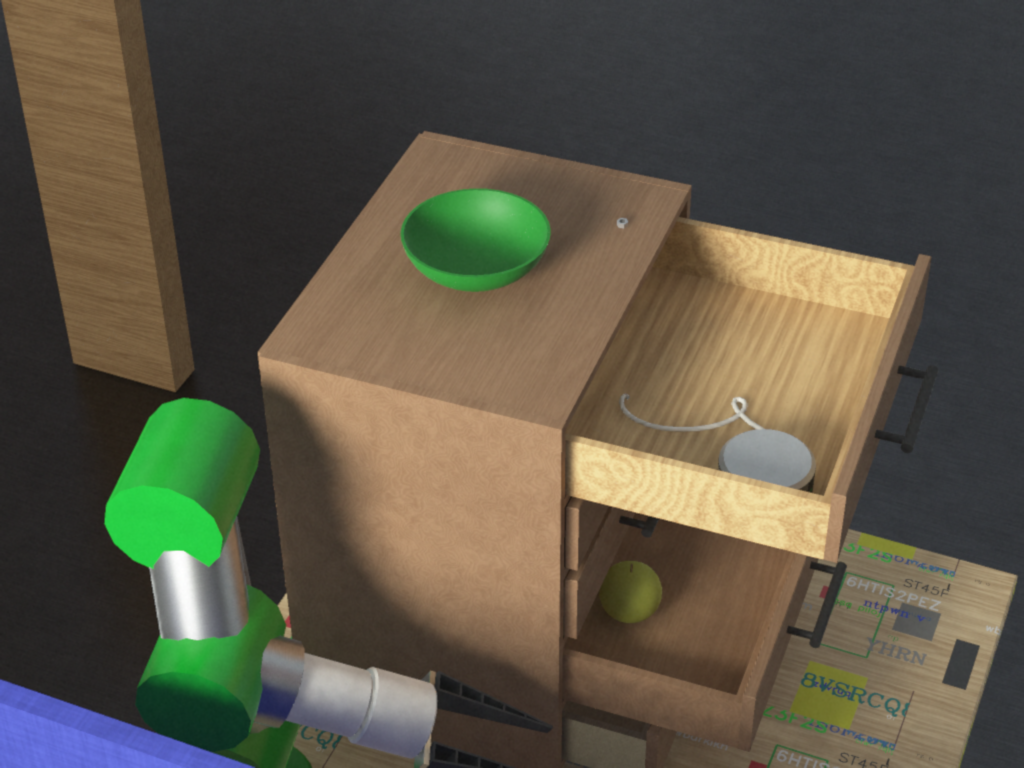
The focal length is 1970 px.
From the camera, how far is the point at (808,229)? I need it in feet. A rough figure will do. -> The depth is 13 feet.
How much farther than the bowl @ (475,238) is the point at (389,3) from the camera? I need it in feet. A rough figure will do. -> The point at (389,3) is 9 feet farther back.
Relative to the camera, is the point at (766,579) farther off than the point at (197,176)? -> No
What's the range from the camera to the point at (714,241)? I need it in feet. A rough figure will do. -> Around 6 feet.
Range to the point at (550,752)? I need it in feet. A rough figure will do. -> That's 6 feet.
